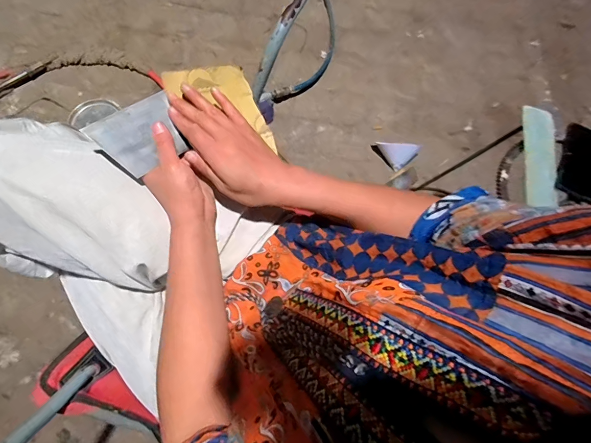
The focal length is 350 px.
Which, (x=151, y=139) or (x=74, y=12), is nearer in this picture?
(x=151, y=139)

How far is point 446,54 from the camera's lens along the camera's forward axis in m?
1.182

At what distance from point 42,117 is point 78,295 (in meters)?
0.812

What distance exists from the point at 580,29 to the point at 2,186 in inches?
65.51

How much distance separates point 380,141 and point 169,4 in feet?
2.730

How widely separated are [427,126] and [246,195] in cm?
89.0

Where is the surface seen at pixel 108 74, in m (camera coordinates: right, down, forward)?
(-0.583, -0.459, 1.005)

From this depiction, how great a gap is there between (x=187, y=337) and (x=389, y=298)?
208mm

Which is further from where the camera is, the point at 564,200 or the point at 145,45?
the point at 145,45

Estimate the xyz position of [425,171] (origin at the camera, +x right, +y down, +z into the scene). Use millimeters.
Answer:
(384, -154, 1069)

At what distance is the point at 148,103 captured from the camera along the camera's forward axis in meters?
0.386

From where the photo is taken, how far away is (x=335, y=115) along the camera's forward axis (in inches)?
42.44

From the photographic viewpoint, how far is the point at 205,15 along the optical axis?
43.25 inches

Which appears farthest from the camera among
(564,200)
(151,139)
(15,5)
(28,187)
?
(15,5)

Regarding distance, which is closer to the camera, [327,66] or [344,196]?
[344,196]

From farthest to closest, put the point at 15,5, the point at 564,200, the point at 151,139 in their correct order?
the point at 15,5, the point at 564,200, the point at 151,139

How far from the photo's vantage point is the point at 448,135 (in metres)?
1.099

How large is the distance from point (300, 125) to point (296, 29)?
330 millimetres

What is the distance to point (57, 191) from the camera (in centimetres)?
33.1

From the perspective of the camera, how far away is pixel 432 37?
1188mm

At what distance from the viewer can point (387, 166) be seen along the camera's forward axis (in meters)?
1.049

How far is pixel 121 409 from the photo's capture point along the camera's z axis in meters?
0.473

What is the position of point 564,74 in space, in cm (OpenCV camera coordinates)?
(85.7, -47.6, 117.2)
